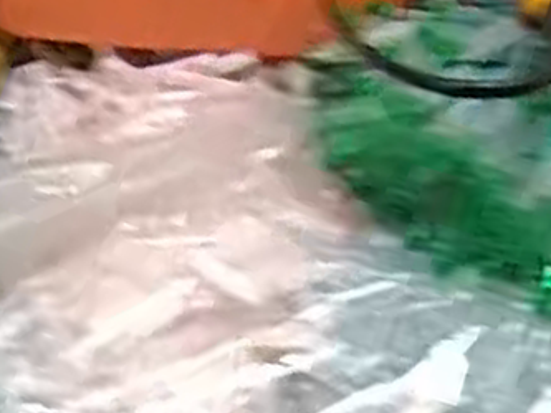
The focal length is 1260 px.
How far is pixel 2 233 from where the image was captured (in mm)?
328

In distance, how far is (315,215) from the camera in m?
0.367

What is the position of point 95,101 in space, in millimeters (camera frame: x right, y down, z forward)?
(-56, -32, 384)

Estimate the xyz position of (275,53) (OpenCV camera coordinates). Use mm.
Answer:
(0, -46, 378)

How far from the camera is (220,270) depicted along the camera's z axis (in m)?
0.350

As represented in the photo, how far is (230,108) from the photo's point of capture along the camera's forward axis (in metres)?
0.371

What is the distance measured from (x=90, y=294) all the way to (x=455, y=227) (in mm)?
106

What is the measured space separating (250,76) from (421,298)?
0.085 meters

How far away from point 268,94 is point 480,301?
0.087 metres

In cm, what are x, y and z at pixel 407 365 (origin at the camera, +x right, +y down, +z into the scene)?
(3.6, 4.4, 34.7)

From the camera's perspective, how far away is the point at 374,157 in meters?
0.361

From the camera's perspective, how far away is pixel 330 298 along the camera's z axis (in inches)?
14.02

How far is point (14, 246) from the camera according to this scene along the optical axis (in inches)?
13.18

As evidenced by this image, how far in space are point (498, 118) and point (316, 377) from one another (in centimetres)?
8.6

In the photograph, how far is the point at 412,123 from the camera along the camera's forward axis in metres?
0.351

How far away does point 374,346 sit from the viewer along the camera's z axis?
34.9 cm

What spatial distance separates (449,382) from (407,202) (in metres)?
0.053
